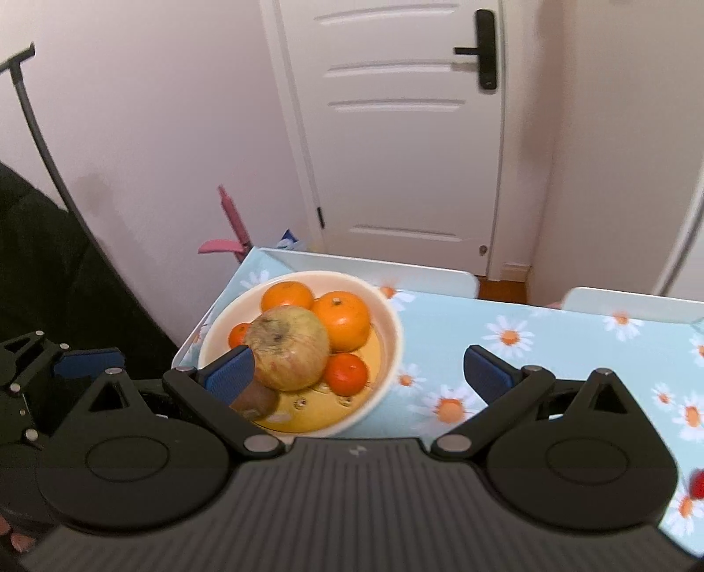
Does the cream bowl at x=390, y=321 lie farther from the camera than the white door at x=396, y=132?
no
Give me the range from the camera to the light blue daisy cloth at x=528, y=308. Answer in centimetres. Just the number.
32.7
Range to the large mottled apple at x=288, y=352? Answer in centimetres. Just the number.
23.7
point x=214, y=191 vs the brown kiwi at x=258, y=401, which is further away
point x=214, y=191
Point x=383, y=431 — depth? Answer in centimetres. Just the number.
25.7
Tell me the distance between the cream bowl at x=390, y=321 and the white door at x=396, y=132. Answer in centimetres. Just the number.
97.4
